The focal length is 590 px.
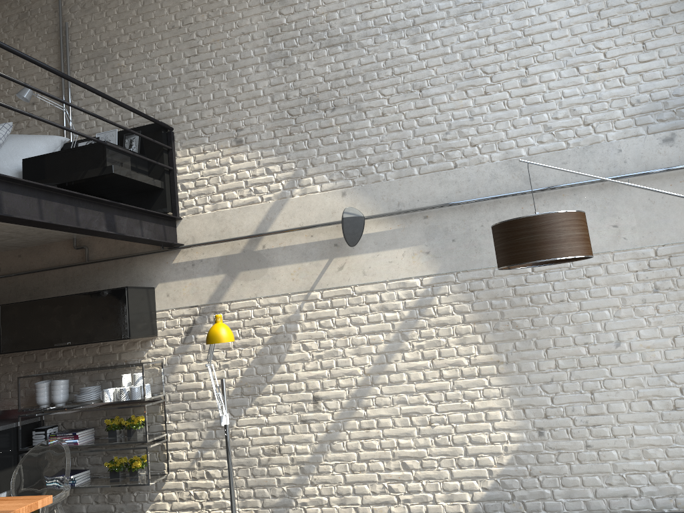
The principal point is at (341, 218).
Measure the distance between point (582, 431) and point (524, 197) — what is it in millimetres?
1674

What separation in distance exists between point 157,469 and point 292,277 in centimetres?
195

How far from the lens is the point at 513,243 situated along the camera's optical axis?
136 inches

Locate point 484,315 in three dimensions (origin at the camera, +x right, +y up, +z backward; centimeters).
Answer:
(105, -72, -434)

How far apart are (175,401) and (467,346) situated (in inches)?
97.6

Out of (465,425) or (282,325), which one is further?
(282,325)

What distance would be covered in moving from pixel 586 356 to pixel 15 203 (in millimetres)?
3841

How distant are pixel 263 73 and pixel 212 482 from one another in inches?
135

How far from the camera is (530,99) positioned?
4458 millimetres

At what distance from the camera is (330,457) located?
4526 millimetres

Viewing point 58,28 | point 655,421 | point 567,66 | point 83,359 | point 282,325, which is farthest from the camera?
point 58,28

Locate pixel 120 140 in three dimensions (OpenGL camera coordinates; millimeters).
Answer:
(-1995, 698, -5326)

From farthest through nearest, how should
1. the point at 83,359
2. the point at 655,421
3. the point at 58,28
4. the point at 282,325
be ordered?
the point at 58,28 > the point at 83,359 > the point at 282,325 > the point at 655,421

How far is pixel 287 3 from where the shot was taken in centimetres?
516

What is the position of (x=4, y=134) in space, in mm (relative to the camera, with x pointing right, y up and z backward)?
(-2906, 718, -5087)

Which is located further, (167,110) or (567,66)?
(167,110)

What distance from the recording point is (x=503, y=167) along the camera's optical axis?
445cm

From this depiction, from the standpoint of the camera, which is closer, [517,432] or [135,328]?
[517,432]

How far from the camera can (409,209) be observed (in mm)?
4560

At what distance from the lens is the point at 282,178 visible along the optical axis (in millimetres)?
4951

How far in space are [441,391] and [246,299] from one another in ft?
5.68

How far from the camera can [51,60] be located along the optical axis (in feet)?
19.1

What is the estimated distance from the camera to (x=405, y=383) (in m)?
4.45
